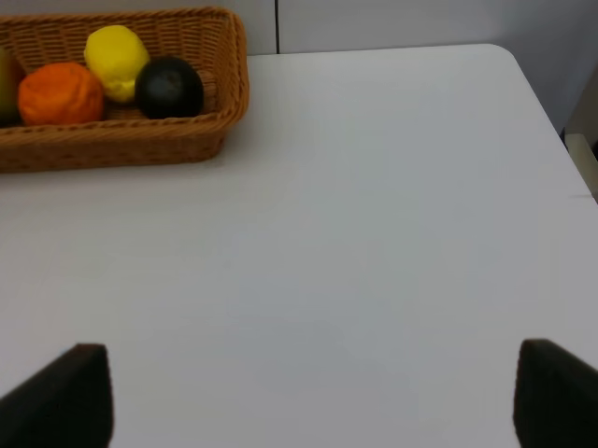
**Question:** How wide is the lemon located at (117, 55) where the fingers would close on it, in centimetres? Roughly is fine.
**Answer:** 5 centimetres, roughly.

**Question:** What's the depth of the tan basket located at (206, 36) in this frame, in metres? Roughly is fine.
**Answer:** Looks like 0.60 metres.

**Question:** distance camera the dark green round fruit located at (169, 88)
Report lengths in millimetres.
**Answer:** 512 millimetres, roughly.

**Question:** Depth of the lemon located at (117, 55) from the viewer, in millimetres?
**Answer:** 531 millimetres or so.

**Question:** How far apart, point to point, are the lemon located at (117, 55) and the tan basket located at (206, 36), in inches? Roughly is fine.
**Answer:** About 4 inches apart.

